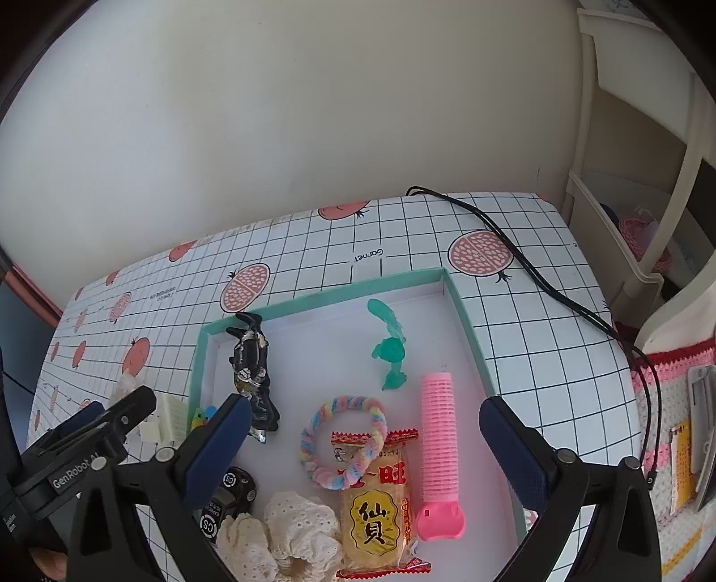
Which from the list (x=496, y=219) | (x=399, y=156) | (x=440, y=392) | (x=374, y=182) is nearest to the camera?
(x=440, y=392)

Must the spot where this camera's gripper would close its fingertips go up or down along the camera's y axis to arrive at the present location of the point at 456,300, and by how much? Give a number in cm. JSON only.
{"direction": "up", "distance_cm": 4.8}

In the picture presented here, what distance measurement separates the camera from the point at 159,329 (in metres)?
0.299

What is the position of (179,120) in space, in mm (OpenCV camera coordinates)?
(-290, -309, 278)

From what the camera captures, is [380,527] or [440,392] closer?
[380,527]

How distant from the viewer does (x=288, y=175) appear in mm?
381

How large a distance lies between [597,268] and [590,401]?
233 mm

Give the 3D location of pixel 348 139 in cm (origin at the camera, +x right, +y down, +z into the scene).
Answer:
(-2.0, -25.0, 33.2)

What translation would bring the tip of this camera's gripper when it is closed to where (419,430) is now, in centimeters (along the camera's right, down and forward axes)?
(3.8, 4.2, 4.6)

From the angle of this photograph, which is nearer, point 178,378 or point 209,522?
point 209,522

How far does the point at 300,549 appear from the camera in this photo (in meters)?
0.108

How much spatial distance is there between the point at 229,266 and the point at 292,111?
0.234 m

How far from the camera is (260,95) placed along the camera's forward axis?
26.9cm

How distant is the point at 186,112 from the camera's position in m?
0.268

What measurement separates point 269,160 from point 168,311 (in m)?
0.269

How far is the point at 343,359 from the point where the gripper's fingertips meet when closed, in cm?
9.0

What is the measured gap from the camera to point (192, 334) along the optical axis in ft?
0.912

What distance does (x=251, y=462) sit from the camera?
0.184m

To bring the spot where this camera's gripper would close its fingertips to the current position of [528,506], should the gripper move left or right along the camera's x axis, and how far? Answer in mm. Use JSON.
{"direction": "right", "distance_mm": 49}

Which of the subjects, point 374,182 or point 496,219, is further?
point 374,182

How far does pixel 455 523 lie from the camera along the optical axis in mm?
115

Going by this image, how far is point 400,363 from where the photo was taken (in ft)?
0.619

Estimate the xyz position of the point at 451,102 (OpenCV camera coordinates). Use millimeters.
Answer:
(118, -284, 270)

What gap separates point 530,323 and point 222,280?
1.128ft

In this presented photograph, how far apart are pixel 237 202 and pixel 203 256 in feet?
0.419

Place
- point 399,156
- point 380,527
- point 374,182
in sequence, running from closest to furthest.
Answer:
point 380,527, point 399,156, point 374,182

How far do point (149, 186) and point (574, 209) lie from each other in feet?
2.484
